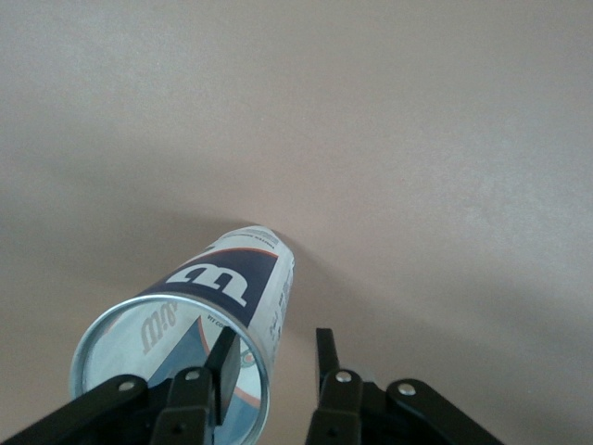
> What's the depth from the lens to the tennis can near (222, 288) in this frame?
Its depth is about 0.150 m.
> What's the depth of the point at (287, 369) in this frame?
Its depth is about 0.347 m.
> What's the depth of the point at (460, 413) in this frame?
Its depth is about 0.099 m.
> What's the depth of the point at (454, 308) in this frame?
Its depth is about 0.332 m.
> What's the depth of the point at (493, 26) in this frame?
Its depth is about 0.298 m.
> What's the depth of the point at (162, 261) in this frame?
Its depth is about 0.338 m.
